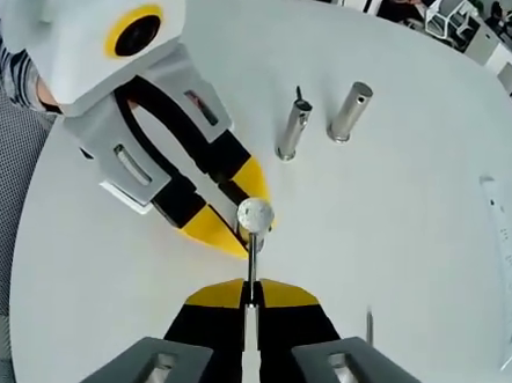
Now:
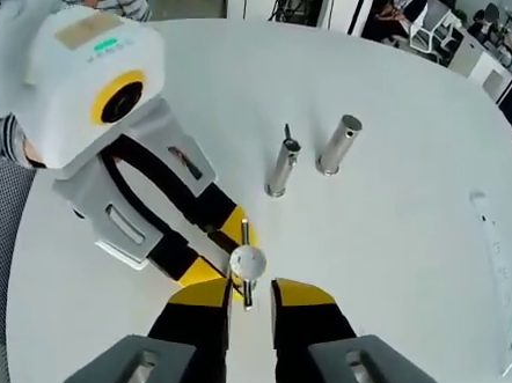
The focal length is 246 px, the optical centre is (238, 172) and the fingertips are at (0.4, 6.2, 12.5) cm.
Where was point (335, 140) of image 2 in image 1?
[346, 108]
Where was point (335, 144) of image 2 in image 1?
[346, 112]
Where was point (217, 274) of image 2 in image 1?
[223, 225]
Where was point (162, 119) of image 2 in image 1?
[180, 64]
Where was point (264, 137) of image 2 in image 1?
[276, 104]
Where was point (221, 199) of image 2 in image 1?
[235, 148]
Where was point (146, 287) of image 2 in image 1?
[151, 239]
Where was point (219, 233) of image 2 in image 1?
[230, 183]
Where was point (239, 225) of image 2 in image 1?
[251, 175]
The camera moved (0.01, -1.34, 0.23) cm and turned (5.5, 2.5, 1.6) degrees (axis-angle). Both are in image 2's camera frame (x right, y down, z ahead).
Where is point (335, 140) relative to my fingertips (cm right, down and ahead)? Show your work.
In image 1: (346, 108)
Lens distortion: too large to triangulate
Depth: about 20.3 cm
Right of the camera: about 8.5 cm
Down from the camera: about -2.7 cm
Offset = (right, down, depth) - fingertips = (8.5, -2.7, 20.3) - (0.4, 6.2, 12.5) = (8.1, -8.9, 7.8) cm
Would closing now pinch that exact spot? no
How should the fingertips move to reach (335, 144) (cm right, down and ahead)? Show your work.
In image 1: (346, 112)
Lens distortion: too large to triangulate
Depth: about 20.6 cm
Right of the camera: about 8.6 cm
Down from the camera: about -2.5 cm
Offset = (right, down, depth) - fingertips = (8.6, -2.5, 20.6) - (0.4, 6.2, 12.5) = (8.2, -8.7, 8.1) cm
Would closing now pinch that exact spot? no
